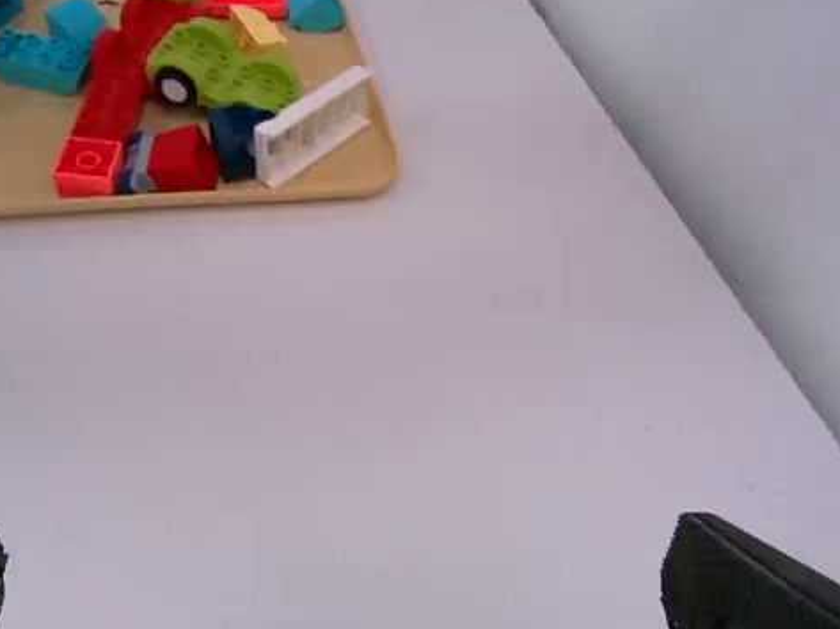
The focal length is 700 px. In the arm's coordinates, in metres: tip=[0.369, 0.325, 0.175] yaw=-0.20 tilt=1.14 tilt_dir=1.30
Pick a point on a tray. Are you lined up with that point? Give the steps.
Tray: at (228, 194)
Going straight down, the gripper lands: below the image
Error right in the image ≈ -0.038 m
Error up in the image ≈ 0.274 m
Image right, in the arm's axes = (cos(yaw), sin(yaw)) = (cos(-0.20), sin(-0.20)) = (0.980, -0.199)
Image up, in the arm's axes = (-sin(yaw), cos(yaw)) = (0.199, 0.980)
Move = error right * image right + error up * image up = -0.038 * (0.980, -0.199) + 0.274 * (0.199, 0.980) = (0.017, 0.276) m
Target = tip + move = (0.369, 0.325) + (0.017, 0.276) = (0.386, 0.601) m
Distance to move = sqrt(0.017^2 + 0.276^2) = 0.277 m
Lined up (within 0.02 m)? 0.277 >= 0.02, so no
